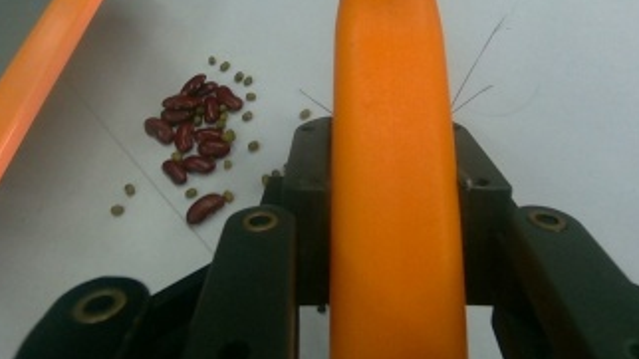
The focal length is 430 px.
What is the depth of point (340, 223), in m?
0.076
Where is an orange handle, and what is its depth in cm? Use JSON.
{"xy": [395, 235], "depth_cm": 7.3}
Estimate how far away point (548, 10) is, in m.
0.260
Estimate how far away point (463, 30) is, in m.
0.249
